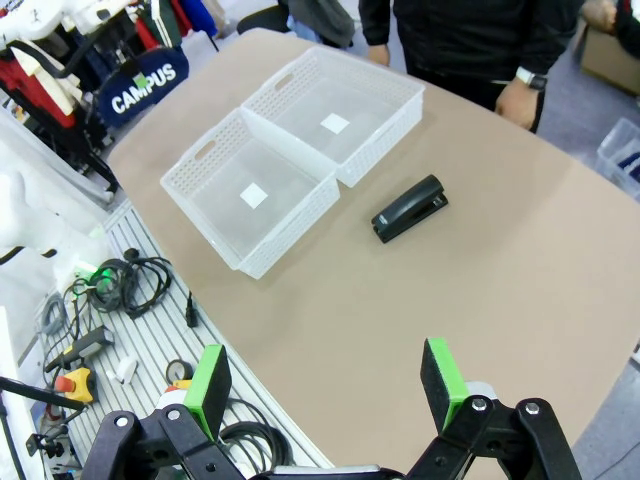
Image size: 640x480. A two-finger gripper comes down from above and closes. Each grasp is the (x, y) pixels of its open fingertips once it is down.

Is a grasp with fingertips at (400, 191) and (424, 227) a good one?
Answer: Yes

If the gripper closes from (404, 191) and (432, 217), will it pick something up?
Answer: Yes

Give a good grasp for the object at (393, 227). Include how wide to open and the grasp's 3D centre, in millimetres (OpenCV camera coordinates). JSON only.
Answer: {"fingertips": [[398, 192], [419, 233]], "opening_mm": 77, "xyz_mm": [129, -51, 520]}

